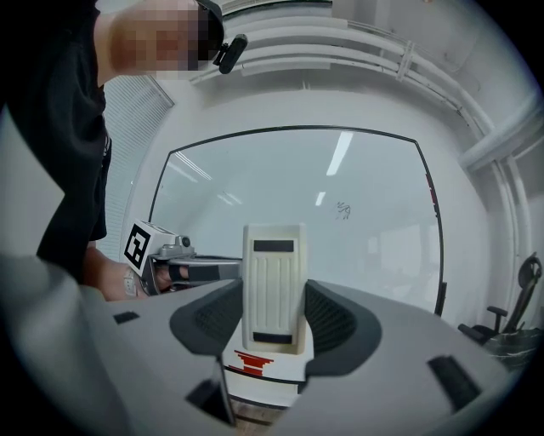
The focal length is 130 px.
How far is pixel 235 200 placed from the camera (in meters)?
0.416

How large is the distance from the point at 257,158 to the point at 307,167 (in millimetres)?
177

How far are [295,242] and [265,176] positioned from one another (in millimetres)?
338

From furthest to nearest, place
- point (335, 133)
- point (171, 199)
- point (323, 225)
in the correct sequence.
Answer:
point (171, 199), point (335, 133), point (323, 225)

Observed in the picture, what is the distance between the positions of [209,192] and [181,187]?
0.562 ft

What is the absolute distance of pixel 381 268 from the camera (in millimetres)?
293

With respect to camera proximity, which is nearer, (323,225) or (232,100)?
(323,225)

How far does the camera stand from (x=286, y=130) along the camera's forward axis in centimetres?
44.7

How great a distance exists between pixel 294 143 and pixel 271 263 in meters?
0.447

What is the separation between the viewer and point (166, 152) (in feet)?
2.708

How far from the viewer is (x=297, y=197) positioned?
38.1 cm

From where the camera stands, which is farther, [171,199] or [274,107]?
[274,107]

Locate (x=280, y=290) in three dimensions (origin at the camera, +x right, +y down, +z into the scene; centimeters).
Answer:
(0.6, 6.7, 10.7)

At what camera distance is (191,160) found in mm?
510

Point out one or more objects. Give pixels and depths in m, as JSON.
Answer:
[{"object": "eraser", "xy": [274, 286], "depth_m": 0.109}]

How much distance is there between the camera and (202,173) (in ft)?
1.554

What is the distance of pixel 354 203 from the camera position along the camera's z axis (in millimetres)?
347

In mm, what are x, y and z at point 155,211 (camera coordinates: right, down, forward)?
(-572, -26, 493)
